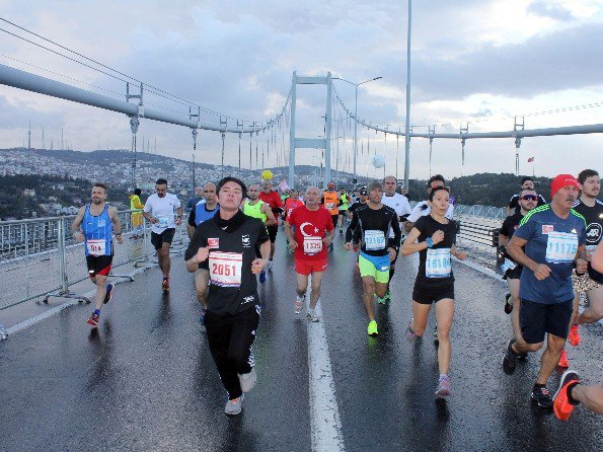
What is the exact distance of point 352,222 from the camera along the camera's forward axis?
7.38 m

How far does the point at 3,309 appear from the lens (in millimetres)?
7733

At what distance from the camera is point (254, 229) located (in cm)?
437

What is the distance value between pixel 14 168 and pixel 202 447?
2543 centimetres

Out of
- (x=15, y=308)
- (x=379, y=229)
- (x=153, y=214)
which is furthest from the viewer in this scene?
(x=153, y=214)

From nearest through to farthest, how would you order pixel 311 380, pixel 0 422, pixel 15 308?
pixel 0 422 < pixel 311 380 < pixel 15 308

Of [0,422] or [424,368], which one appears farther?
[424,368]

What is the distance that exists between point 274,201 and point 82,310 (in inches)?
214

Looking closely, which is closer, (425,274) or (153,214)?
(425,274)

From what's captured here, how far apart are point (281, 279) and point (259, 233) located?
6.64 metres

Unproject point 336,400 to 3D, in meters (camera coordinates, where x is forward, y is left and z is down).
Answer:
(4.41, -0.29, 1.44)

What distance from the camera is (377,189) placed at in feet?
22.2

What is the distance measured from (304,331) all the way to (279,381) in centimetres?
186

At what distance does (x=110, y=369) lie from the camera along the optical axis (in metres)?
5.24

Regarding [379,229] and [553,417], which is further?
[379,229]

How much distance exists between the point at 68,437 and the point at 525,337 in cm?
366

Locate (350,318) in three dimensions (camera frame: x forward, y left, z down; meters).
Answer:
(7.48, -0.68, 1.29)

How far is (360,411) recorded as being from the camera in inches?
164

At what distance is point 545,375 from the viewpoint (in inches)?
173

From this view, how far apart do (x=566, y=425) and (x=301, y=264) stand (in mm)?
4210

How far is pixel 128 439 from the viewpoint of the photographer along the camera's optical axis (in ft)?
12.2

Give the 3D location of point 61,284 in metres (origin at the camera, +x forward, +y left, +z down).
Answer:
(8.90, 3.93, 0.95)

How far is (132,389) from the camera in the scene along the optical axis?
4.69 m
